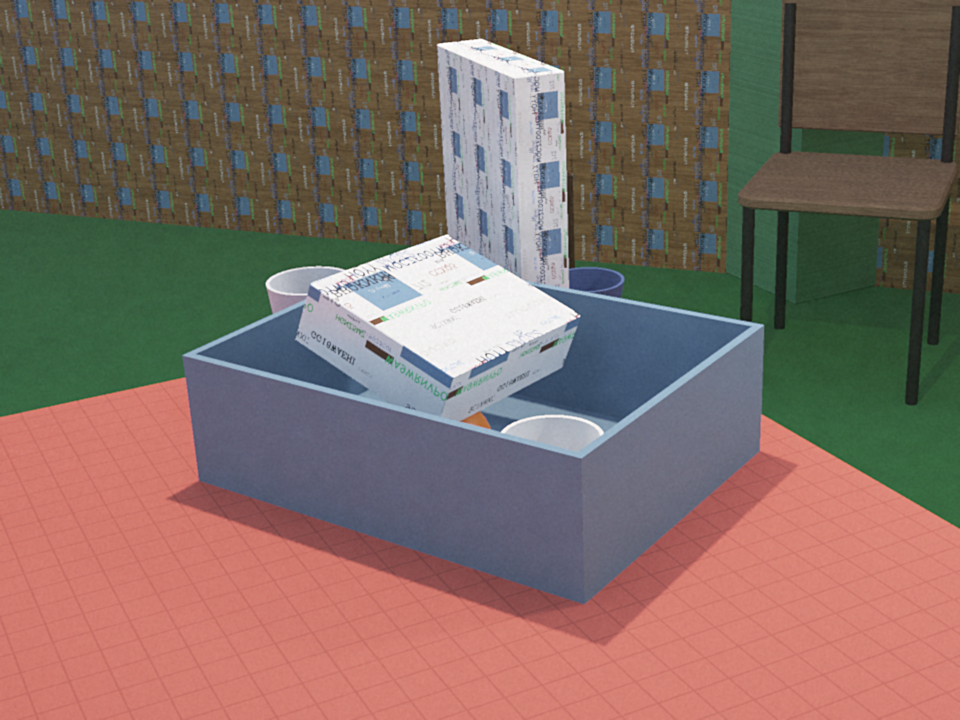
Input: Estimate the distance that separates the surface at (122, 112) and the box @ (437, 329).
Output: 3.8 m
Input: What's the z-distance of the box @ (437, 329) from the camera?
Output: 1.2 m
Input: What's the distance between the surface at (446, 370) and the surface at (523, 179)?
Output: 0.3 m
